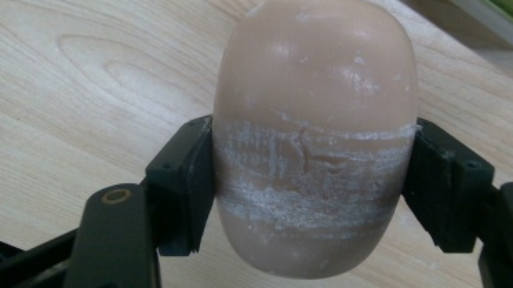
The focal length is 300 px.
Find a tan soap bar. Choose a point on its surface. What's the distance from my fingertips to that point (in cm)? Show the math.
Where the fingertips would meet: pixel (312, 144), depth ≈ 11.2 cm
Tan soap bar: pixel (315, 127), depth ≈ 7.1 cm
Forward = object depth - fingertip depth = 7.1 - 11.2 = -4.1 cm
Right of the fingertips ≈ -0.3 cm
Down from the fingertips ≈ -0.6 cm
Distance = √(forward² + right² + down²) = √((-4.1)² + (-0.3)² + (-0.6)²) = 4.2 cm
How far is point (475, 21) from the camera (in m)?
0.122
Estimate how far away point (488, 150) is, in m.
0.141
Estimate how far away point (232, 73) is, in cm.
7.4
